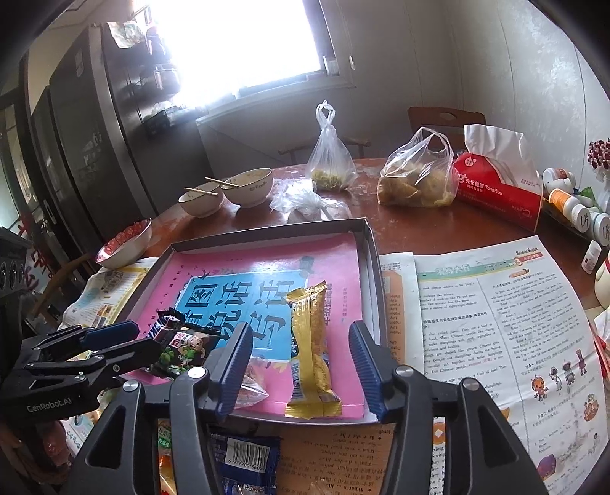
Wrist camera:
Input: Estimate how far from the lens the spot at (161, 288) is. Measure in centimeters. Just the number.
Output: 29.6
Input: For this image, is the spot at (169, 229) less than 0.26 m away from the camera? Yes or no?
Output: no
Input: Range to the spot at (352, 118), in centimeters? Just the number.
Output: 102.6
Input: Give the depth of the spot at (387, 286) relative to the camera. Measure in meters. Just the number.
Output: 0.233
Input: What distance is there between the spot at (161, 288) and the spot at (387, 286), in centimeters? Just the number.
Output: 30.0
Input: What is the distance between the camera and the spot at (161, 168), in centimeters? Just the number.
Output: 86.7
